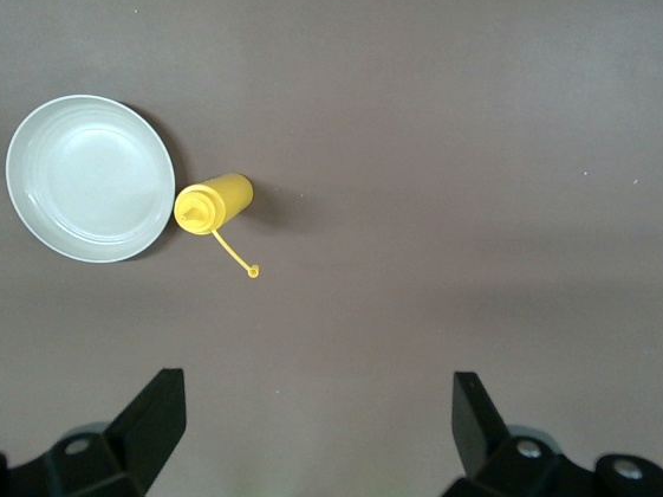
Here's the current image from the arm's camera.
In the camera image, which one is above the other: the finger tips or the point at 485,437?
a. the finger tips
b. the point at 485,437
a
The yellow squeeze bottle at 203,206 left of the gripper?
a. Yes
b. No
a
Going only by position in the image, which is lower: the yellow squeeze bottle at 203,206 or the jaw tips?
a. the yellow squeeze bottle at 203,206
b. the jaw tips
b
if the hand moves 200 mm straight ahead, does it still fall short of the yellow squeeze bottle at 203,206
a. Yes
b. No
a
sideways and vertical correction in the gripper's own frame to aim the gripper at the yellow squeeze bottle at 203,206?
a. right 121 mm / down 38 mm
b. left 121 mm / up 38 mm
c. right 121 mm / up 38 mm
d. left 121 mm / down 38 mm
b
